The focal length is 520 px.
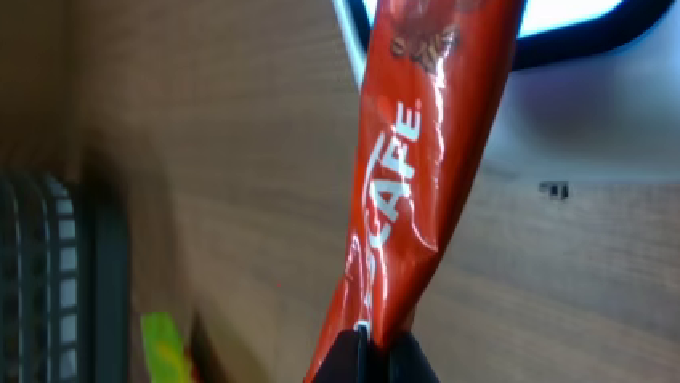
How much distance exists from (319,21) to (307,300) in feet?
0.46

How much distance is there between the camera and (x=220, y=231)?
1.152 feet

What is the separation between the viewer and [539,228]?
161 millimetres

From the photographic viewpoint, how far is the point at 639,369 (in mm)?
139

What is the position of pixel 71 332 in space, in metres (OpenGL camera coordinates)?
(-0.253, -0.133, -0.517)

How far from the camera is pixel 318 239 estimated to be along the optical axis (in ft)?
0.86

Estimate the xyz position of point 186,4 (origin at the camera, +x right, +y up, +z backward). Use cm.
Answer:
(-11.3, 13.9, -38.7)

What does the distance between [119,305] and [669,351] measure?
1.685ft

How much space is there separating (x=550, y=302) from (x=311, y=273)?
0.13m

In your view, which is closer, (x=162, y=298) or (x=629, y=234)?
(x=629, y=234)

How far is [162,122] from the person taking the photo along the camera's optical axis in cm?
43.6

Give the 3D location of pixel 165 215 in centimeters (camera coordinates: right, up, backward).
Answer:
(-14.0, -1.9, -43.5)

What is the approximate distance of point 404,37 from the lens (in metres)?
0.09

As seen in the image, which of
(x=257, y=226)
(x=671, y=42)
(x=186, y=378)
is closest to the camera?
(x=671, y=42)

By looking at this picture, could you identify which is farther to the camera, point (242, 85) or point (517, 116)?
point (242, 85)

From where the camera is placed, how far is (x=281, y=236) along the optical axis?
29.0cm

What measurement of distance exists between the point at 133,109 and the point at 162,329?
0.712 ft

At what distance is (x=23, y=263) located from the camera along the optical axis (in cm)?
48.1

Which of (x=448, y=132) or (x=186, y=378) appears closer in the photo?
(x=448, y=132)

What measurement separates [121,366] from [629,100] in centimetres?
57.7

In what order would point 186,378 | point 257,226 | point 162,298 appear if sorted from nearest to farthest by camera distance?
1. point 257,226
2. point 186,378
3. point 162,298

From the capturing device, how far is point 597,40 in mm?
78

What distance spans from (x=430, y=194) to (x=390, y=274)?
0.051 ft
